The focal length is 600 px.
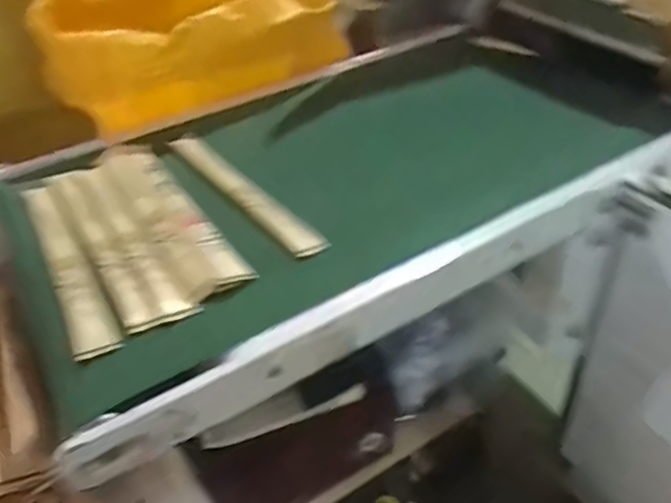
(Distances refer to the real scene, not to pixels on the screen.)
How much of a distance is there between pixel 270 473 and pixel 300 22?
606 millimetres

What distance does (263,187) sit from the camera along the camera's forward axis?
621 mm

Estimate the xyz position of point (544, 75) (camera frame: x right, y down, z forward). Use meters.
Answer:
(0.319, -0.268, 0.920)

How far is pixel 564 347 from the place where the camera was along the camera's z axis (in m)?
0.766

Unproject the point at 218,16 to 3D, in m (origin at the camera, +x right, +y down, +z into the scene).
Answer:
(-0.145, -0.291, 0.752)

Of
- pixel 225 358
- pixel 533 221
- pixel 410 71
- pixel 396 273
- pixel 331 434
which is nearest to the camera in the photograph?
pixel 225 358

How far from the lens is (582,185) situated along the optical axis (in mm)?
593

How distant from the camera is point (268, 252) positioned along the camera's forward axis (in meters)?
0.586

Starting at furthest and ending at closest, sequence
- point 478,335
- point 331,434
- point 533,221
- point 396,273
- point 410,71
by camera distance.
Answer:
point 410,71, point 478,335, point 331,434, point 533,221, point 396,273

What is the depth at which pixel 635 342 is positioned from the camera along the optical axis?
695mm

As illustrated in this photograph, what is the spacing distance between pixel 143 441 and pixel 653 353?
1.802 ft

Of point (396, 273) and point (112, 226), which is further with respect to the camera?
point (112, 226)

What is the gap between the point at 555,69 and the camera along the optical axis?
907mm

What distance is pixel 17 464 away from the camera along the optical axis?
0.550m

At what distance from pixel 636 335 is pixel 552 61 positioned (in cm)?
43.6

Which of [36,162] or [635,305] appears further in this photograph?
[36,162]

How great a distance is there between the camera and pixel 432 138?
70.4 centimetres

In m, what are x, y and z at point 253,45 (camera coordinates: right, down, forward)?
(-0.110, -0.278, 0.819)

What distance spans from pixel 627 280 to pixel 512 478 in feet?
1.403

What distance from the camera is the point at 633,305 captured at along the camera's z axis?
0.662 metres

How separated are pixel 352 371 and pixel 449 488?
41.8cm

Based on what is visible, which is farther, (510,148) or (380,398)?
(510,148)

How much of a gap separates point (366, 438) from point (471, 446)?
34.2 cm
